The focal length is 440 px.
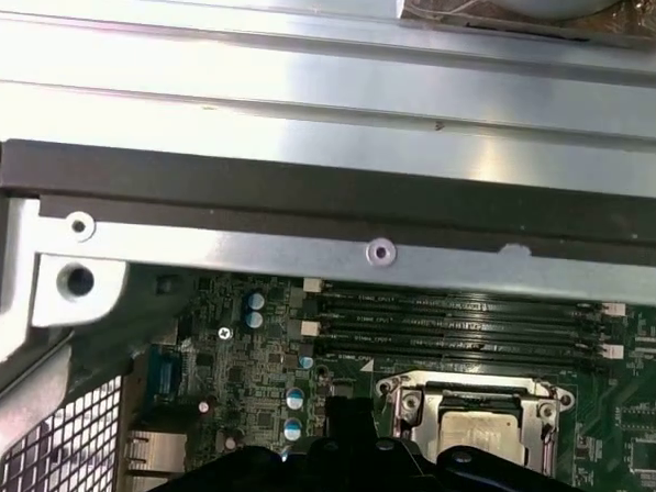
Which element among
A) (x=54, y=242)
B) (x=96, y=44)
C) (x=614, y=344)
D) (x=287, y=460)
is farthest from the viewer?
(x=96, y=44)

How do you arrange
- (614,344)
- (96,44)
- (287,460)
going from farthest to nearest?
(96,44), (614,344), (287,460)

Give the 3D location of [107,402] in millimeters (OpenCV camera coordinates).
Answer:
(-85, 61, 165)

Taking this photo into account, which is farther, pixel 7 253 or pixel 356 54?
pixel 356 54

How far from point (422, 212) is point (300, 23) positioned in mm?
220

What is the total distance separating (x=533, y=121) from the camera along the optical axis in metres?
0.259

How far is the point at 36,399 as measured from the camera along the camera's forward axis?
0.084m

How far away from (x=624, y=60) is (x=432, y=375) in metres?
0.221

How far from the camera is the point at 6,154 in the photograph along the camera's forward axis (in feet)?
0.230

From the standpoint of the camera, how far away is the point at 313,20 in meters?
0.253

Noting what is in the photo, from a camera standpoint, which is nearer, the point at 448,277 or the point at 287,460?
the point at 448,277

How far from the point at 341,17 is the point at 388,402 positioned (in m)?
0.216

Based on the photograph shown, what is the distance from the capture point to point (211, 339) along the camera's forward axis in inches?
8.49

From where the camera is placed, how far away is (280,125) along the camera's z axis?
0.247 metres

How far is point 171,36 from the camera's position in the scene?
246mm

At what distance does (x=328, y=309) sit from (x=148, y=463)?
10.4 centimetres

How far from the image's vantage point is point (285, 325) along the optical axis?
0.716 feet

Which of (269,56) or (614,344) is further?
(269,56)

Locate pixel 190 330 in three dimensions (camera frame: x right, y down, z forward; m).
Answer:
(-0.068, 0.042, 0.214)

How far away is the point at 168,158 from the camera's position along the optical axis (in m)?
0.072

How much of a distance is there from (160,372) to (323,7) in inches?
8.66

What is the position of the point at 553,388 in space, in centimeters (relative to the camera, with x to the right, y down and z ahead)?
(11.4, 7.2, 22.1)

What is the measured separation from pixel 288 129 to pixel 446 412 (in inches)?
6.77
